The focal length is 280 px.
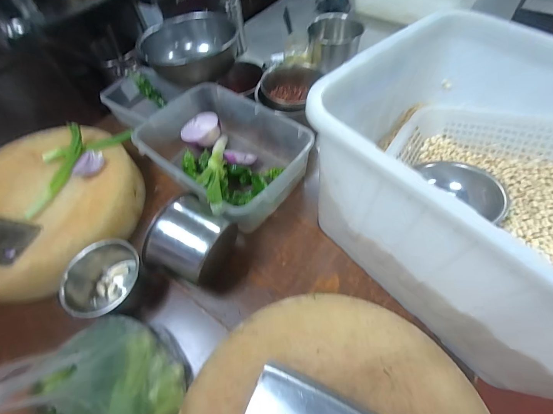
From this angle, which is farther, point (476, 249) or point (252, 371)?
point (252, 371)

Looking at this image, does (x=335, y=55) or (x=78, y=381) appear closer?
(x=78, y=381)

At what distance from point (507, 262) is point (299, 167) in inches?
14.71

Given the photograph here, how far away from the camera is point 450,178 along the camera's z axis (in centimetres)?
47.5

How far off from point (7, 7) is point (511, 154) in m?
1.721

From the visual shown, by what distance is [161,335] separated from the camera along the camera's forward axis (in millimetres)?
492

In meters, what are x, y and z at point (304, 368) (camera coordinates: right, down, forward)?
(0.039, 0.227, 0.399)

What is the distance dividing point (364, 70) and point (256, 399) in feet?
1.581

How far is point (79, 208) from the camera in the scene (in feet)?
1.813

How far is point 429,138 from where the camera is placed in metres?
0.550

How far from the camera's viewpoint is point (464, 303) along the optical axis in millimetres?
360

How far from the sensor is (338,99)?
0.392 metres

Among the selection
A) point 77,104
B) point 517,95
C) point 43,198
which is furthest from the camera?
point 77,104

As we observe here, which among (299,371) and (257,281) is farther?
(257,281)

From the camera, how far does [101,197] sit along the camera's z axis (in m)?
0.580

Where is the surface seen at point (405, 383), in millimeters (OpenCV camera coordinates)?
(173, 237, 381)

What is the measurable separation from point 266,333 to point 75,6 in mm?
1545

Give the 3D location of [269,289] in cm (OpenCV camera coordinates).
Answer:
(-1.3, 15.7, 53.4)

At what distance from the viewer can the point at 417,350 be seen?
0.396 m

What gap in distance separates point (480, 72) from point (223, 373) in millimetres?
642

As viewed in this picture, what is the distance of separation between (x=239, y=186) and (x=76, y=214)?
0.331 m

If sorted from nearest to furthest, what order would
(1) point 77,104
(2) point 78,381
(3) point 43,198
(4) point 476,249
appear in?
(4) point 476,249 < (2) point 78,381 < (3) point 43,198 < (1) point 77,104

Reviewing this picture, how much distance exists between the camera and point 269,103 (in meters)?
0.660
